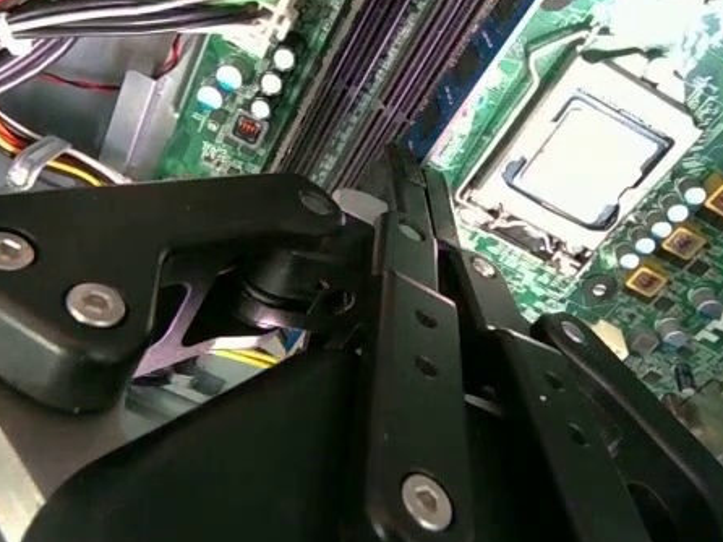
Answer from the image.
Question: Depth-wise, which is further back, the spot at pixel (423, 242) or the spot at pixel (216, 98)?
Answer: spot at pixel (216, 98)

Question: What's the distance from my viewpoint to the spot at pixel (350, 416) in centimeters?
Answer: 8.0

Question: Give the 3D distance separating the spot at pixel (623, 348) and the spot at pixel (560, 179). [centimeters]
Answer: 7.5

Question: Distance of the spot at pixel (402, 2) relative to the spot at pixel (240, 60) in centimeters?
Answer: 5.1

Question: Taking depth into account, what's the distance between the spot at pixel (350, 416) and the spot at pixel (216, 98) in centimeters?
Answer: 14.0

